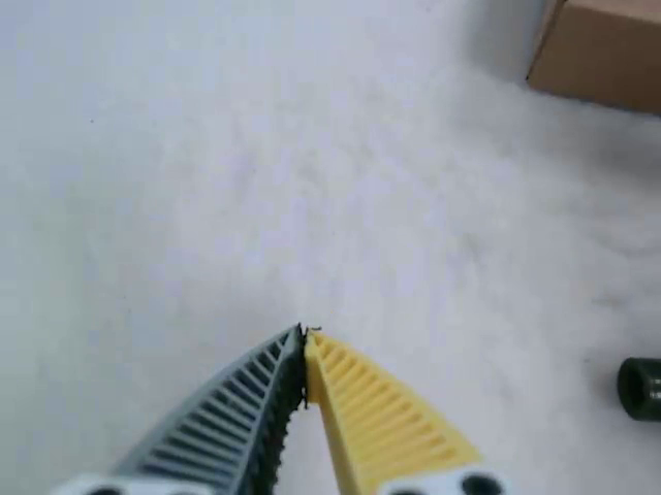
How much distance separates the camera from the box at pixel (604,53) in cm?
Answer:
15.0 centimeters
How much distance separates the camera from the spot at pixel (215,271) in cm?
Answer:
17.3 centimeters
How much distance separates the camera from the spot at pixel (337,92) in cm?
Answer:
19.3 centimeters
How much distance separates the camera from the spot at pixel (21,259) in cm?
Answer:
18.3 centimeters
